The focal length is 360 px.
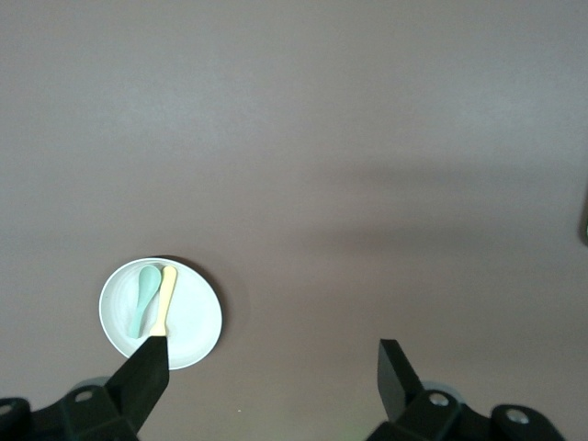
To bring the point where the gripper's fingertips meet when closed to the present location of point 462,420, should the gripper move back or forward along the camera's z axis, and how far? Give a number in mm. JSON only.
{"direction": "back", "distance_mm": 65}

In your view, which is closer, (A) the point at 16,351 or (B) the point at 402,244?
(B) the point at 402,244

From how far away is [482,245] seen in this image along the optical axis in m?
0.56

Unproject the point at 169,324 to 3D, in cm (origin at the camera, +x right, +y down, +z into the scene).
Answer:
(-21.5, 16.9, 59.9)

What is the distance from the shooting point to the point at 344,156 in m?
0.53

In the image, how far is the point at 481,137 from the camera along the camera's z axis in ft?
1.71

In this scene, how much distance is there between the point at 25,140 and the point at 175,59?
0.858ft

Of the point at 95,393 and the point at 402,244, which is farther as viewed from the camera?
the point at 402,244

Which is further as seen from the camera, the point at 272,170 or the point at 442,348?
the point at 442,348

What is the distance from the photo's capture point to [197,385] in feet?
2.06

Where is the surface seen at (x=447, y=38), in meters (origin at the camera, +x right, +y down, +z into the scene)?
(0.210, -0.260, 0.492)

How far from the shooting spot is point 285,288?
1.909 feet

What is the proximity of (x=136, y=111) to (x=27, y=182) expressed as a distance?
211mm

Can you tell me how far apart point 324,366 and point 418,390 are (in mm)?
535

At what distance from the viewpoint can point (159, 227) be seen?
563 millimetres

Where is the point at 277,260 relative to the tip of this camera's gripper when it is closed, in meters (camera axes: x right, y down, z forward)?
(-0.021, -0.005, 0.407)

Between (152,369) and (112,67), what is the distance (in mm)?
511

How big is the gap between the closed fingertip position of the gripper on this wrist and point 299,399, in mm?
528

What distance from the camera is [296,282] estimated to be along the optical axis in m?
0.58

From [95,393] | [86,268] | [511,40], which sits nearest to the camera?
[95,393]

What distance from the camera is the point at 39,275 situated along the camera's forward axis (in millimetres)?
584

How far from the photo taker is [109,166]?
54.1 centimetres

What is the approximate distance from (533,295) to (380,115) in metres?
0.39

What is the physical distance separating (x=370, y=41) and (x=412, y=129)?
0.444 feet

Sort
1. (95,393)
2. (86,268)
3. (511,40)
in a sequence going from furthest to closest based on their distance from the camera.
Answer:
(86,268), (511,40), (95,393)

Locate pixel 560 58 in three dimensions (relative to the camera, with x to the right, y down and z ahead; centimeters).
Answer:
(37.0, -23.3, 49.6)

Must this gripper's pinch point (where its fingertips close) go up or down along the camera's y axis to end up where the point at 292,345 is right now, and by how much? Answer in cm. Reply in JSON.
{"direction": "down", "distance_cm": 14.4}
